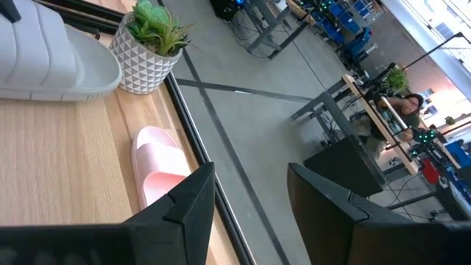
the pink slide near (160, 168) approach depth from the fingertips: 263 millimetres
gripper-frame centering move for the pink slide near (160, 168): 136 millimetres left, 148 millimetres down
